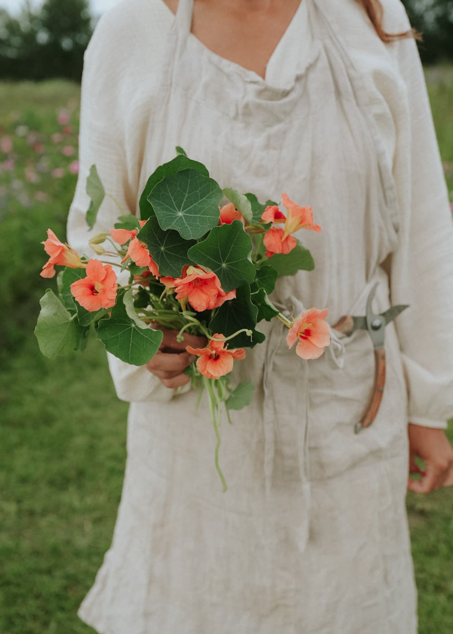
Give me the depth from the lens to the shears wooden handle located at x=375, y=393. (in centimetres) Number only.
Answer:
122.1
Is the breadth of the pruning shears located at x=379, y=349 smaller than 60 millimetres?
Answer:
Nope.
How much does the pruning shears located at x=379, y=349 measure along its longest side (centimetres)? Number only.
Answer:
19.8
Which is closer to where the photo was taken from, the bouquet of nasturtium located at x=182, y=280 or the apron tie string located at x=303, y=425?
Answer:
bouquet of nasturtium
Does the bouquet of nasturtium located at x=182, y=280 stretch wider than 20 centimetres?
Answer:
Yep.
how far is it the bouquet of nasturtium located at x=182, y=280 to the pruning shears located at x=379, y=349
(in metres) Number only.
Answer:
0.387
